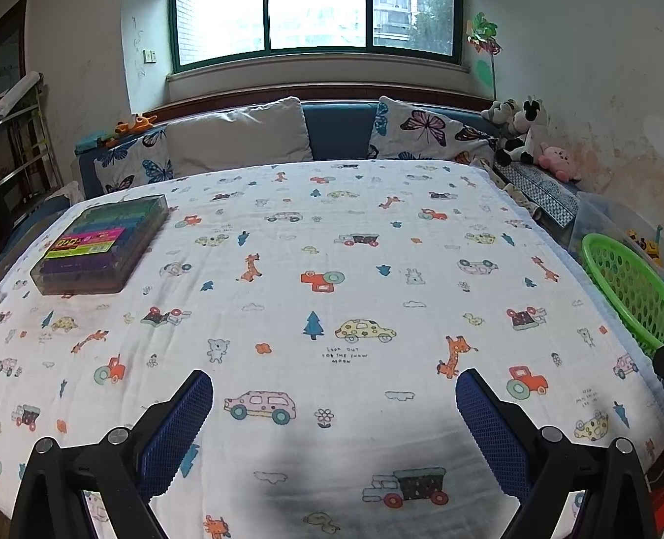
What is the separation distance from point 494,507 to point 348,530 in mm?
99

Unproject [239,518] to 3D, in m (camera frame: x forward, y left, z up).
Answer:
(0.136, 0.059, -0.155)

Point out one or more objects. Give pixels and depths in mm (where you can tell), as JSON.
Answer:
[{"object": "window", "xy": [316, 12]}, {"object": "printed cloth", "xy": [333, 268], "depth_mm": 336}]

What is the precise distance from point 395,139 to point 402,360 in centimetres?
115.7

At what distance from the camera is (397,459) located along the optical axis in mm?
171

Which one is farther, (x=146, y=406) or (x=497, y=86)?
(x=497, y=86)

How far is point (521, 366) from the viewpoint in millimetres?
222

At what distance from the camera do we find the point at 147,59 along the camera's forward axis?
1.215 meters

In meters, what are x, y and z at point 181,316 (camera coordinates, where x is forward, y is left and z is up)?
(0.280, 0.154, -0.046)

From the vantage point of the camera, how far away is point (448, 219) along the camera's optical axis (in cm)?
42.8

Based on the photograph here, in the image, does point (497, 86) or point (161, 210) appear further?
point (497, 86)

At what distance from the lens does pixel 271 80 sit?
5.429 feet

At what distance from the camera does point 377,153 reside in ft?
4.056

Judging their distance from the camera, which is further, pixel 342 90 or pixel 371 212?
pixel 342 90

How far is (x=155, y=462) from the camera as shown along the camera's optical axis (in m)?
0.058

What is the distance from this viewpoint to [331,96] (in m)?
1.431

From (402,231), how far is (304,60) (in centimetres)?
179.4

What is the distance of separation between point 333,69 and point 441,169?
1.511 m
